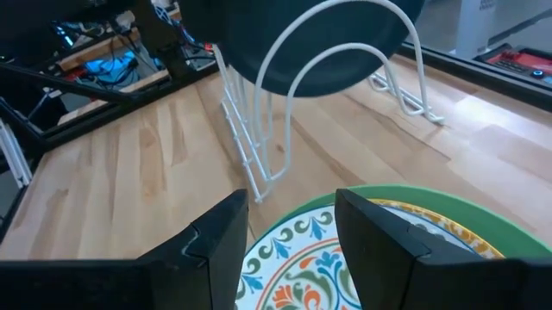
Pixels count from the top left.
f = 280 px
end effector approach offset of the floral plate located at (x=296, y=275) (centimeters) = 8
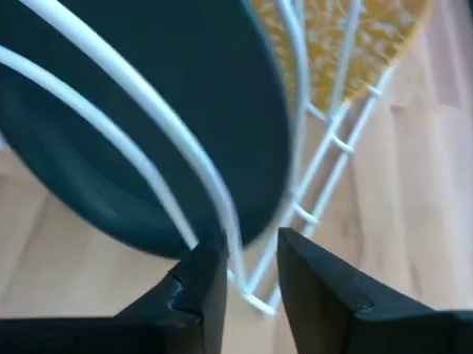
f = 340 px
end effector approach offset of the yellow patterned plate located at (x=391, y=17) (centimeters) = 14
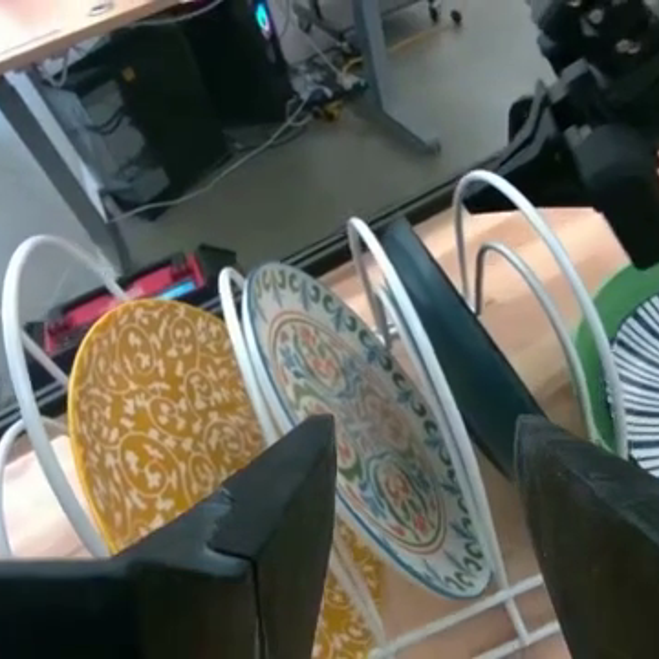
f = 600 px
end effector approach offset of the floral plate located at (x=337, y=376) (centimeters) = 16
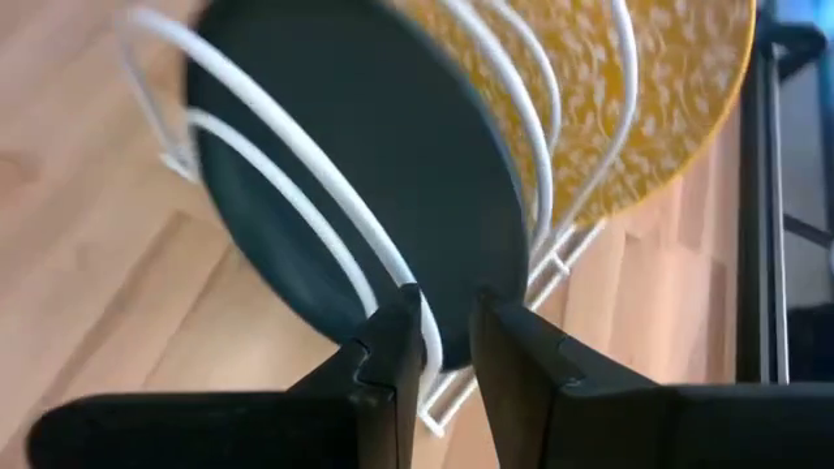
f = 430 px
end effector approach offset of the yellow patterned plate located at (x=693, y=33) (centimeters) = 14
